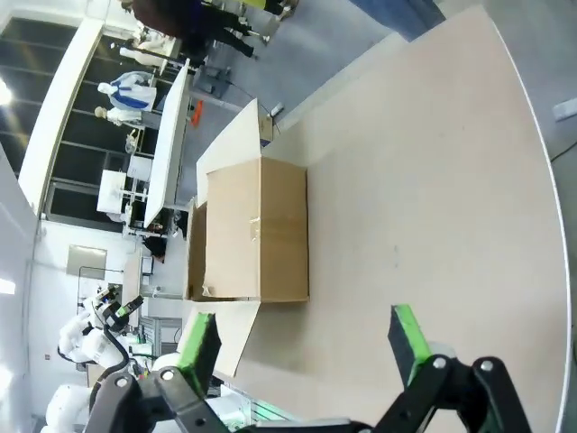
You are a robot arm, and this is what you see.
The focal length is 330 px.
Given the spot at pixel (57, 269) and the spot at pixel (416, 162), return the one farther from the camera. Format: JSON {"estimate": "spot at pixel (57, 269)"}
how far away is the spot at pixel (70, 166) from the camera in this shot
In cm, please. A rough figure will do. Format: JSON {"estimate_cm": 517}
Does the spot at pixel (369, 37) lie beyond 88 cm of the camera? Format: JSON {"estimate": true}
Let me know the depth of the spot at pixel (133, 284). In cm, please. A rough figure will do. Format: JSON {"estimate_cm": 215}
